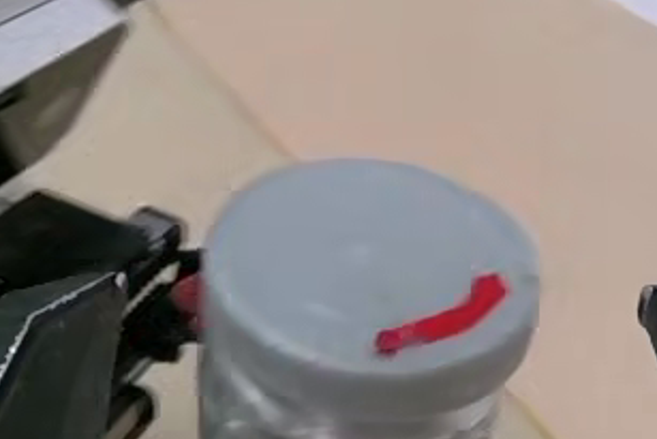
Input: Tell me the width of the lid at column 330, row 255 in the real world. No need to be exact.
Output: 5 centimetres
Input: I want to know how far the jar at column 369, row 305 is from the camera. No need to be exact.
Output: 12 centimetres
